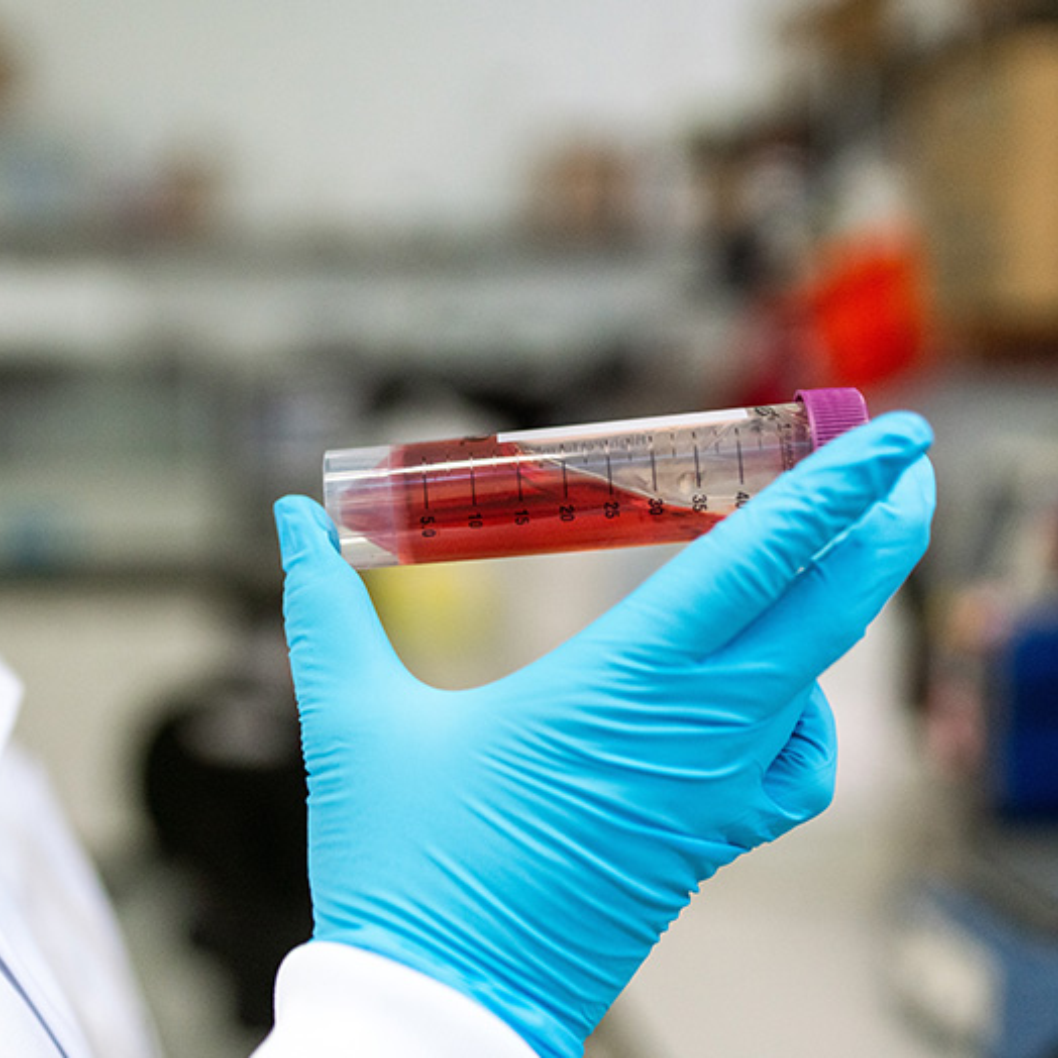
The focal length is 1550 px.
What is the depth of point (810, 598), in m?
0.281
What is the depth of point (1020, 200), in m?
0.605
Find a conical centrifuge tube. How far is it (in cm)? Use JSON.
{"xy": [570, 483], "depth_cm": 31.7}
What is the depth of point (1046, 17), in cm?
60.4
